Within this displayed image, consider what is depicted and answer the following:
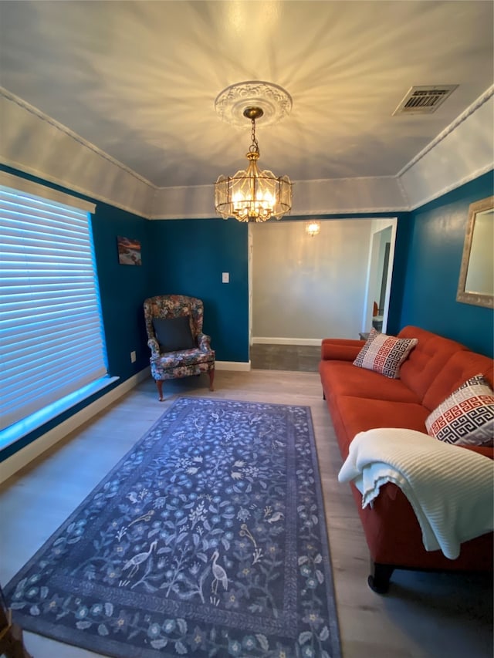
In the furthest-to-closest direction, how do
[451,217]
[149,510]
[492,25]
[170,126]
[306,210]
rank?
[306,210], [451,217], [170,126], [149,510], [492,25]

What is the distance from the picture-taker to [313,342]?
5.25 m

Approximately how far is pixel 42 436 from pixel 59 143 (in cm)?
226

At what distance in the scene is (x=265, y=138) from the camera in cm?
218

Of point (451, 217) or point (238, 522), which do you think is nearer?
point (238, 522)

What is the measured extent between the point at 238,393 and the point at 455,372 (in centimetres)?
207

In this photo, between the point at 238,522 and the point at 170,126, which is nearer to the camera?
the point at 238,522

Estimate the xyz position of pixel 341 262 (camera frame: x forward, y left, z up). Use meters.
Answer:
(4.86, -1.68, 1.18)

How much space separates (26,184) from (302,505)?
2.88 metres

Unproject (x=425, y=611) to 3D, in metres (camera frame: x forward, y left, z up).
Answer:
(1.16, -0.76, -1.19)

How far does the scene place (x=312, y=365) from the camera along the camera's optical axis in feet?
13.5

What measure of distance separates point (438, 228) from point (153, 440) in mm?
3231

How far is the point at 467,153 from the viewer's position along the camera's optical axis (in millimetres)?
2025

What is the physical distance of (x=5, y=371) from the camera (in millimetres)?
1903

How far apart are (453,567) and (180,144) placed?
3.13 meters

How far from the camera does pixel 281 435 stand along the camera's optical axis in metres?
2.37

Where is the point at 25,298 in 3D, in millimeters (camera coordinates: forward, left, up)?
(2039, 1646, 230)

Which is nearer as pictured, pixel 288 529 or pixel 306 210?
pixel 288 529

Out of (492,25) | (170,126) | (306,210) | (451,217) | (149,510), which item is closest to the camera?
(492,25)

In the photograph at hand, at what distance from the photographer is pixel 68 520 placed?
5.18ft

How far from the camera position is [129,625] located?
1112 mm

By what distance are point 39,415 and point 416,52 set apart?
3.34m

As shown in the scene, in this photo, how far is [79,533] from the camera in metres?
1.50
